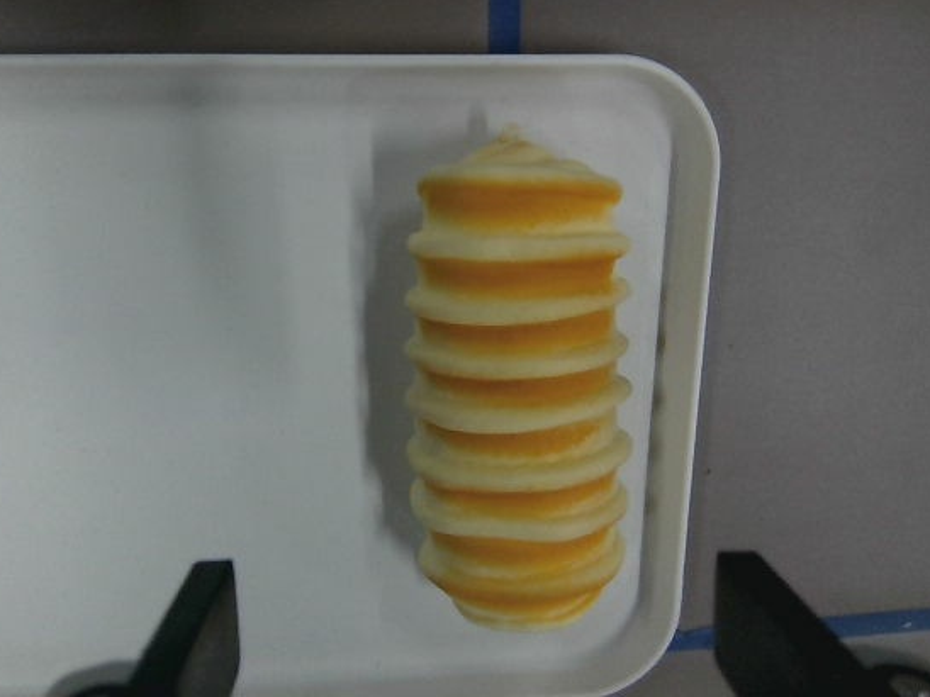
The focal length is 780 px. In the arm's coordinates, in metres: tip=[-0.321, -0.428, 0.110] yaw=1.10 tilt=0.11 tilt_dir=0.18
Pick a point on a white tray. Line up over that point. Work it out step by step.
White tray: at (140, 273)
Spot straight below the gripper: (439, 450)
Gap right in the picture ≈ -0.090 m
Gap up in the picture ≈ 0.049 m
Picture right, in the arm's axes = (cos(yaw), sin(yaw)) = (cos(1.10), sin(1.10)) = (0.454, 0.891)
Picture up, in the arm's axes = (-sin(yaw), cos(yaw)) = (-0.891, 0.454)
Move = gap right · picture right + gap up · picture up = -0.090 · (0.454, 0.891) + 0.049 · (-0.891, 0.454) = (-0.085, -0.058) m
Target = tip + move = (-0.321, -0.428) + (-0.085, -0.058) = (-0.406, -0.486) m
Length of the move = √((-0.085)² + (-0.058)²) = 0.103 m
Lined up before moving (within 0.02 m)? 0.103 ≥ 0.02, so no
